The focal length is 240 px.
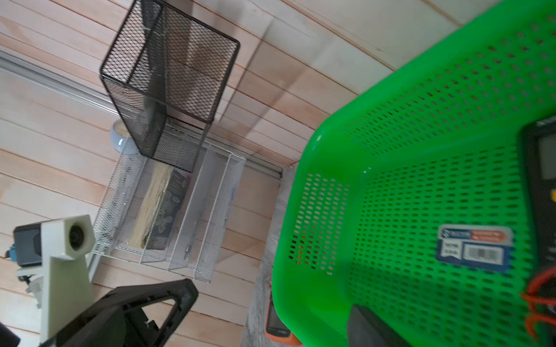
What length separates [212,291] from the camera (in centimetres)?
65.8

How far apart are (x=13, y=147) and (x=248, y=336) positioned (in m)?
0.755

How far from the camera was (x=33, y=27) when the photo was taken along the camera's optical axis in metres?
0.414

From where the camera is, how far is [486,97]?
0.246 m

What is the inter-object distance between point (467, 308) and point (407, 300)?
2.23 inches

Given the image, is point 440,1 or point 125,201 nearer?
point 440,1

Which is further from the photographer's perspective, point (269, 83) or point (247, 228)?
point (247, 228)

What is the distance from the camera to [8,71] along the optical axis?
20.78 inches

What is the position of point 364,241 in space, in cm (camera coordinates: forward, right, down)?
(36.5, 11.8, 9.1)

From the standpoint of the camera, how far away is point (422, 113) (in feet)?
0.931

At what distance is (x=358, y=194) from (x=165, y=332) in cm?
32.9

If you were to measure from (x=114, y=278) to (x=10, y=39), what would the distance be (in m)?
0.581

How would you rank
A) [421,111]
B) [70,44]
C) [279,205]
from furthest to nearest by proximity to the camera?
[279,205] → [70,44] → [421,111]

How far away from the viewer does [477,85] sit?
0.239 meters

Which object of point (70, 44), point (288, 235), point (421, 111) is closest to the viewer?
point (421, 111)

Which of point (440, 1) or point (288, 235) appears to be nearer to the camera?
point (440, 1)

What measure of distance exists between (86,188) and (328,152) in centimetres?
61.5

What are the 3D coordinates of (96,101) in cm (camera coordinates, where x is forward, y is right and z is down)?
(58.7, -49.1, -18.2)

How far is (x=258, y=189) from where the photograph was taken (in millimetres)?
754

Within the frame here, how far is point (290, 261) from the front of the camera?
364 mm

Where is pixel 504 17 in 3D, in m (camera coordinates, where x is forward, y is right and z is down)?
(0.194, 0.147, -0.096)

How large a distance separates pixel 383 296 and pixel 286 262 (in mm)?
126

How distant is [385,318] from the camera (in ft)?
0.970
